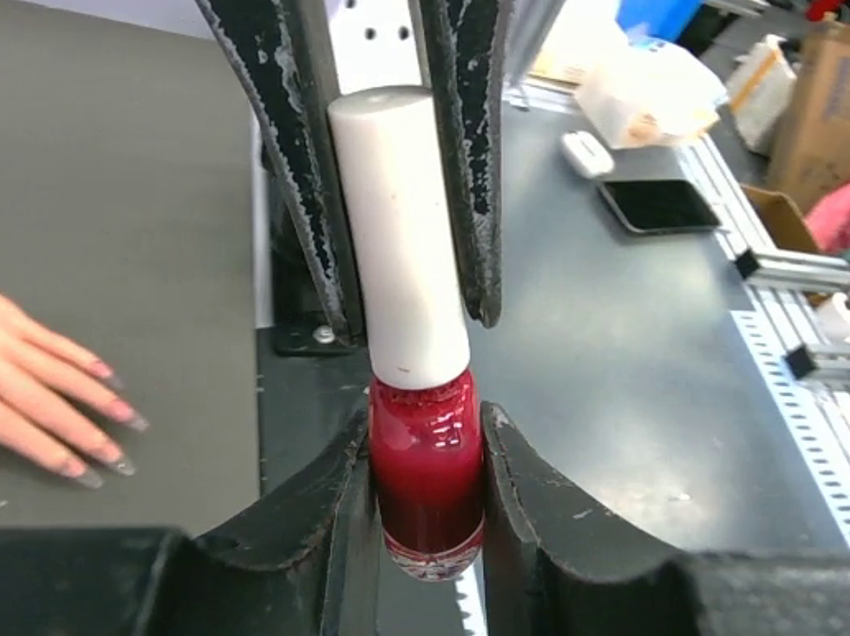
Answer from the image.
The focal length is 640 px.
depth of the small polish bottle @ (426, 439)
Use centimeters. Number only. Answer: 10.4
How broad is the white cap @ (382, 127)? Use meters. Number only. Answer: 0.014
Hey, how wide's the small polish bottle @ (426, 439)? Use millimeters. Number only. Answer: 15
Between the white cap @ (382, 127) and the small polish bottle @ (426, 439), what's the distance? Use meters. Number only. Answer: 0.049
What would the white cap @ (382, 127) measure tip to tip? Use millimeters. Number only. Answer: 45
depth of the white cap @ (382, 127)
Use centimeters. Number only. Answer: 8.1
